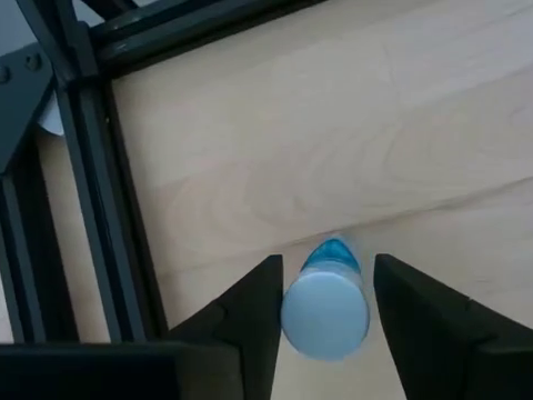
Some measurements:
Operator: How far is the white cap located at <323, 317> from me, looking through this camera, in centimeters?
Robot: 8.9 cm
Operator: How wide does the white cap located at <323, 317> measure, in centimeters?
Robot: 2.2 cm
